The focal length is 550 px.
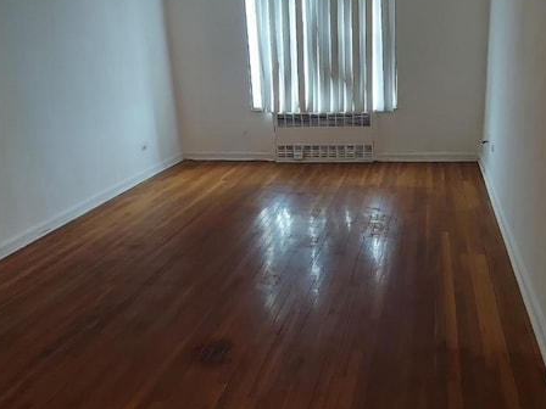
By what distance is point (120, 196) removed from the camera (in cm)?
542

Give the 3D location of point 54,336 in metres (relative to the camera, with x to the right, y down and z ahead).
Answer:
(-1.12, 0.68, 2.96)

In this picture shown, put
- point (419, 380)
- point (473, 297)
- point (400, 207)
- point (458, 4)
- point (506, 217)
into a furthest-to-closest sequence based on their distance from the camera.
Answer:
point (458, 4) → point (400, 207) → point (506, 217) → point (473, 297) → point (419, 380)

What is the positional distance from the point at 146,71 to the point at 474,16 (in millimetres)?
3450

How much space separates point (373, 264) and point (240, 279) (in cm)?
85

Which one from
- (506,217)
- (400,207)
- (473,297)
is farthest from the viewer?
(400,207)

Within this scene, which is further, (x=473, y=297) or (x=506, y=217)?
(x=506, y=217)

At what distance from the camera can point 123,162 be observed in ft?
18.3

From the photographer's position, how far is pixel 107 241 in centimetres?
427

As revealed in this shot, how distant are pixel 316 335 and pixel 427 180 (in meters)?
2.99

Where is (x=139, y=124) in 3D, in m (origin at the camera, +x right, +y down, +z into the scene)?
(-1.38, -0.83, 5.87)

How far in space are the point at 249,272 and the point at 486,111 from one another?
130 inches

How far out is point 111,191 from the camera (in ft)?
17.6

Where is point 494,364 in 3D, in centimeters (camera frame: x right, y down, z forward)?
(99, 72, 239)

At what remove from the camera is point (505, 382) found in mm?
2263

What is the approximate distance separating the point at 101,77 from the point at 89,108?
364 mm

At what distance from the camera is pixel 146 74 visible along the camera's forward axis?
19.5ft

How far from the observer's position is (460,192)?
4.87 meters

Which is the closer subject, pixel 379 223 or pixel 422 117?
pixel 379 223

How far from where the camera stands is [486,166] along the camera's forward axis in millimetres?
5178

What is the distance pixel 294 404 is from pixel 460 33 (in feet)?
14.9

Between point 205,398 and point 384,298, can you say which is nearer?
point 205,398

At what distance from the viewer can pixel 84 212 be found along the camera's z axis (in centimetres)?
495
